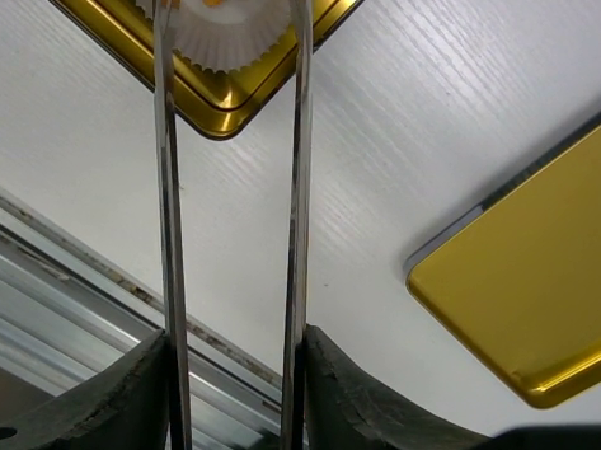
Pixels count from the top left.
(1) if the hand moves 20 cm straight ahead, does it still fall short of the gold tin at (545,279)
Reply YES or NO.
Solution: NO
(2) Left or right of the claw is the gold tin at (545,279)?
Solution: right
